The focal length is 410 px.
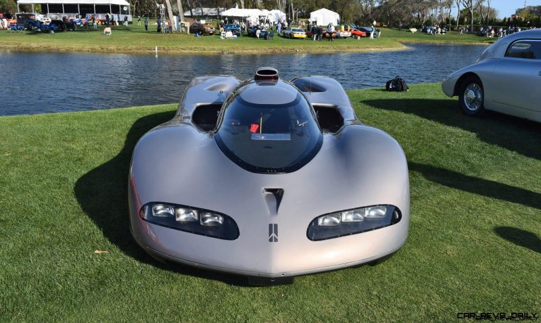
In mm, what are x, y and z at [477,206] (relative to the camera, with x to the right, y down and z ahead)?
(2158, 468, 4305)

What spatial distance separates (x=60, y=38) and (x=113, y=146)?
32.7m

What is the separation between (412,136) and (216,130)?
3.91 m

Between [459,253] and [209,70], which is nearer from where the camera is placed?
[459,253]

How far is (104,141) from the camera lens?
600 centimetres

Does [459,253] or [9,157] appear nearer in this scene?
[459,253]

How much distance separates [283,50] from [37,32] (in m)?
23.5

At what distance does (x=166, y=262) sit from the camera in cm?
289

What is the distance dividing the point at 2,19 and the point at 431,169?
50.7m

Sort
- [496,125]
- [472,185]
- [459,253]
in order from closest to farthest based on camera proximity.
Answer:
[459,253] → [472,185] → [496,125]

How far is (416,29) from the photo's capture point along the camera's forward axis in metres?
78.1

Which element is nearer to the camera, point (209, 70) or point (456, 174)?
point (456, 174)

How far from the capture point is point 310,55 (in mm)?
32438

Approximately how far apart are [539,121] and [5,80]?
1776 centimetres

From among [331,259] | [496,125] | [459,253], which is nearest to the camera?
[331,259]

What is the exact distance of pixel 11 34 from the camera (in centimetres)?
3612

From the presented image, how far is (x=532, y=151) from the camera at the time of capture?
605 cm

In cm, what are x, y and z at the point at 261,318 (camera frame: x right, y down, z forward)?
(-6, 100, 264)

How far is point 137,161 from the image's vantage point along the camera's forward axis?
131 inches

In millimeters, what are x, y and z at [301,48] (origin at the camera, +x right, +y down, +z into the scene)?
(2654, -9769, 35656)

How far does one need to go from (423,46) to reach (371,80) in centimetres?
3351

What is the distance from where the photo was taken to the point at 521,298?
2877 mm

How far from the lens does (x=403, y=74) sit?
20766 millimetres
